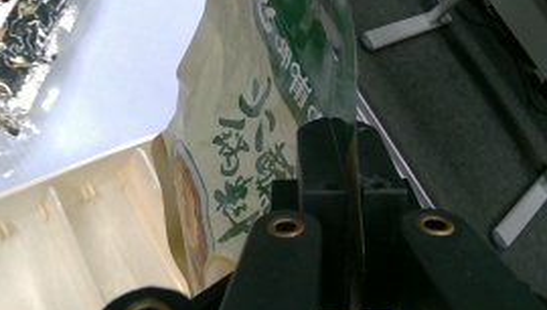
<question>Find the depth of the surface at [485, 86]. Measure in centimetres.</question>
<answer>170.3 cm.</answer>
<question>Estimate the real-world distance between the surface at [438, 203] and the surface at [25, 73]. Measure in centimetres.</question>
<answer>129.6 cm.</answer>
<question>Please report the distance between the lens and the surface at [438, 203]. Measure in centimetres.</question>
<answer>137.4 cm.</answer>
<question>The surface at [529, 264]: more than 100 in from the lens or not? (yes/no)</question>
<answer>No.</answer>
